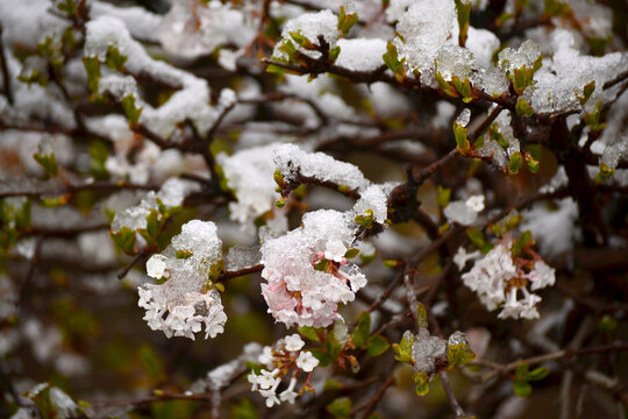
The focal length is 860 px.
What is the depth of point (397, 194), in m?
0.439
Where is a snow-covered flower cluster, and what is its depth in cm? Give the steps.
Location: (318, 244)
Edge pixels: (299, 324), (336, 161)
Span in the image = √((336 − 299)² + (324 − 161)²) = 167 px
True span ≈ 7.5 cm
Depth = focal length × true span ÷ span in the image = 860 × 7.5 ÷ 167 = 38.6 cm
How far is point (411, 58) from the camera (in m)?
0.419
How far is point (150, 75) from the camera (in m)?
0.559
